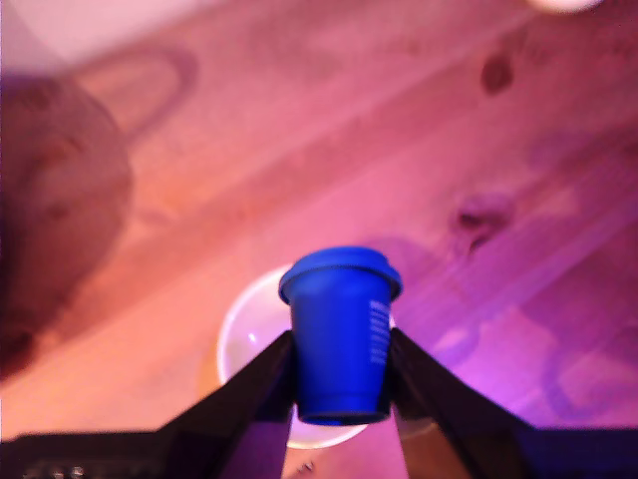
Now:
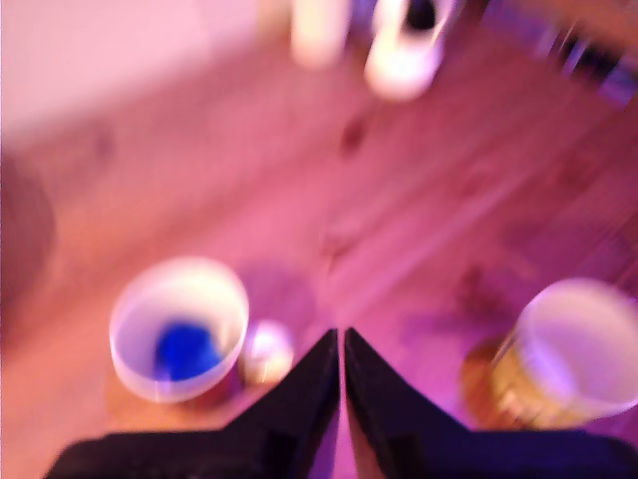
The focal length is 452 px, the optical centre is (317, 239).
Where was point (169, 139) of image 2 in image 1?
[263, 66]
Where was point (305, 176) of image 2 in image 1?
[434, 124]
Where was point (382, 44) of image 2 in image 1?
out of view
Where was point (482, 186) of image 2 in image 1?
out of view
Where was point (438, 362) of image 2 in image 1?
[613, 395]
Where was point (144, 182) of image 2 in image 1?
[234, 122]
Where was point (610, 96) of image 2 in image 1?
out of view
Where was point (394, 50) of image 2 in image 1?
out of view
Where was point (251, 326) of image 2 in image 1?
hidden
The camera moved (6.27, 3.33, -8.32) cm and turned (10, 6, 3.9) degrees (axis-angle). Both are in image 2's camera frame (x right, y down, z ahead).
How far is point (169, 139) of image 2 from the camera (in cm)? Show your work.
In image 1: (263, 66)
Lens distortion: small
With the camera's turn undone = (263, 66) rotated by (-10, -6, -3.9) degrees = (209, 155)
Disparity in x = 209 - 169 = 40 px
Pixels from centre = 209 - 317 = -108 px
Depth = (focal length · move right - pixels from centre · move ahead) / disparity = (452 · 6.27 - (-108) · (-8.32)) / 40 = (2834.04 - 898.56) / 40 = 1935.48 / 40 = 48.4 cm
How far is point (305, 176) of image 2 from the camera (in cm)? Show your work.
In image 1: (434, 124)
Lens distortion: small
With the camera's turn undone = (434, 124) rotated by (-10, -6, -3.9) degrees = (377, 201)
Disparity in x = 377 - 305 = 72 px
Pixels from centre = 377 - 317 = 60 px
Depth = (focal length · move right - pixels from centre · move ahead) / disparity = (452 · 6.27 - 60 · (-8.32)) / 72 = (2834.04 - (-499.2)) / 72 = 3333.24 / 72 = 46.3 cm
